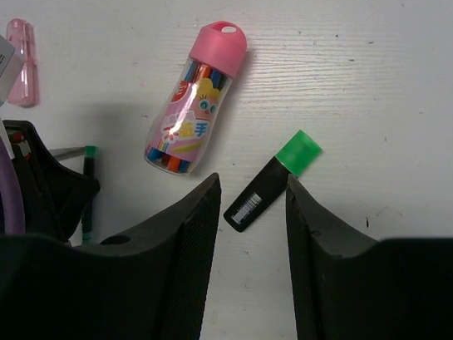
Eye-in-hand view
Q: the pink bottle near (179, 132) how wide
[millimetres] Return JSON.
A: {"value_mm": 39}
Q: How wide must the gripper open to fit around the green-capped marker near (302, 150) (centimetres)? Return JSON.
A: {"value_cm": 2.6}
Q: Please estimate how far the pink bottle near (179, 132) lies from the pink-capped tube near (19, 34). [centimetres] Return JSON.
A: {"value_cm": 21.1}
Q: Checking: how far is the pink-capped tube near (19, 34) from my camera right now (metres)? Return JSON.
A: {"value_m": 0.321}
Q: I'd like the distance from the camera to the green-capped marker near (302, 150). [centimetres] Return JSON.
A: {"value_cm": 27.8}
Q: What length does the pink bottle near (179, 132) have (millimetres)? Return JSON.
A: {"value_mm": 133}
